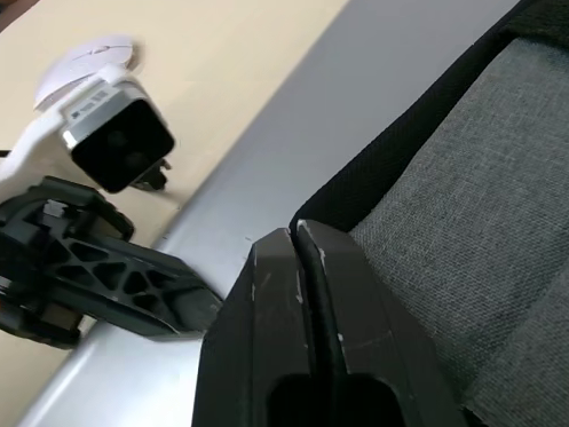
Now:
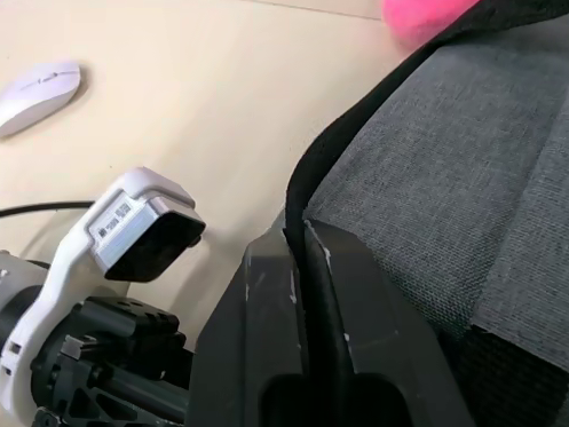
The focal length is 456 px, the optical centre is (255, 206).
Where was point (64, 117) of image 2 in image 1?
hidden
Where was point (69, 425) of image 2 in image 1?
moved
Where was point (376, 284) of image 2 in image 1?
on the gripper
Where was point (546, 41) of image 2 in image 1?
out of view
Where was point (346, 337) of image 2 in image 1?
on the gripper
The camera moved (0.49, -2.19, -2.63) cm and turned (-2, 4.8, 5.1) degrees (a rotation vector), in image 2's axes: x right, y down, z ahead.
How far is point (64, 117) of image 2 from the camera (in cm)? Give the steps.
In image 1: hidden, so can't triangulate
Depth by eye ≈ 40.0 cm
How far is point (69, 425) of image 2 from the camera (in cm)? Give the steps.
In image 1: it moved, so can't triangulate
Depth by eye ≈ 15.2 cm
